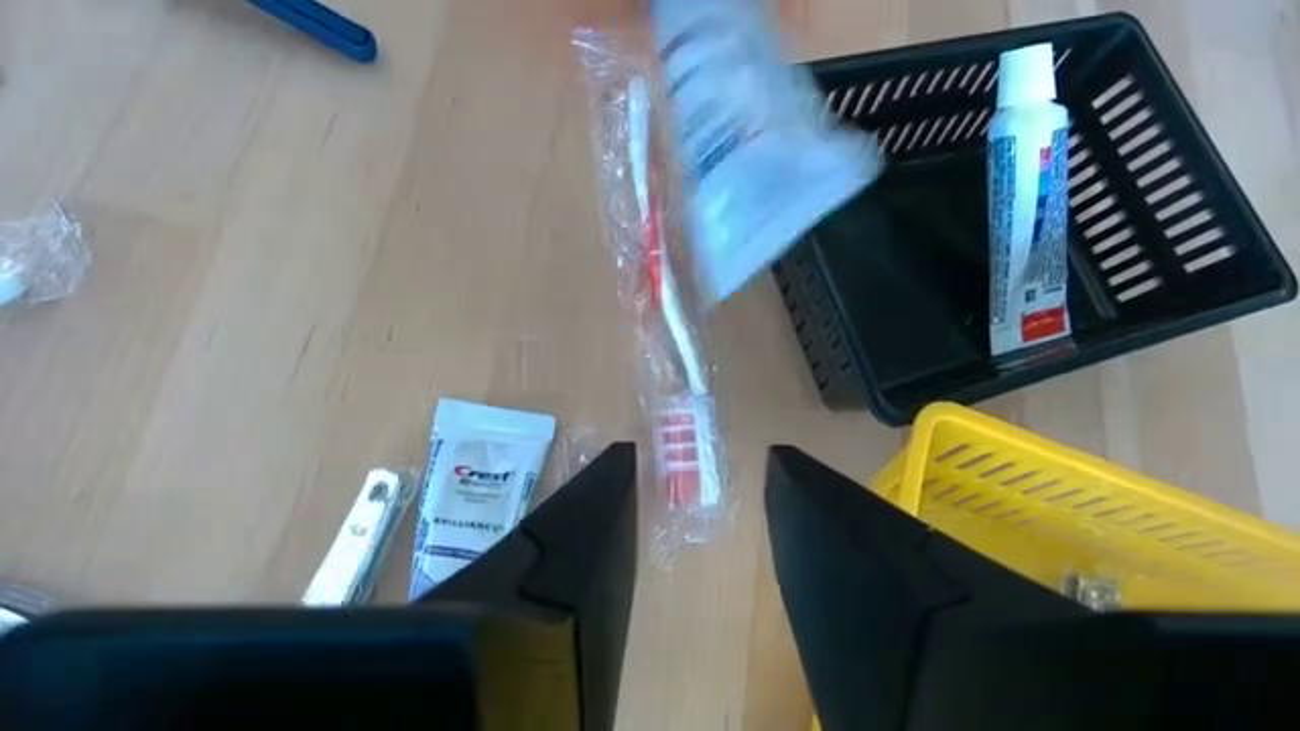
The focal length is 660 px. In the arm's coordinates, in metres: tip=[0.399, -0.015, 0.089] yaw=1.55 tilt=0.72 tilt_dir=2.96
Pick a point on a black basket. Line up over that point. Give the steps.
Black basket: at (1181, 267)
Going straight down, the gripper lands at: (635, 531)
Error right in the picture ≈ 0.186 m
Error up in the picture ≈ 0.089 m
Picture right, in the arm's axes = (cos(yaw), sin(yaw)) = (cos(1.55), sin(1.55)) = (0.021, 1.000)
Picture up, in the arm's axes = (-sin(yaw), cos(yaw)) = (-1.000, 0.021)
Move = error right × picture right + error up × picture up = 0.186 × (0.021, 1.000) + 0.089 × (-1.000, 0.021) = (-0.085, 0.188) m
Goal = tip + move = (0.399, -0.015) + (-0.085, 0.188) = (0.314, 0.173) m
Length of the move = √((-0.085)² + 0.188²) = 0.206 m
Lined up before moving (within 0.02 m)? 0.206 ≥ 0.02, so no
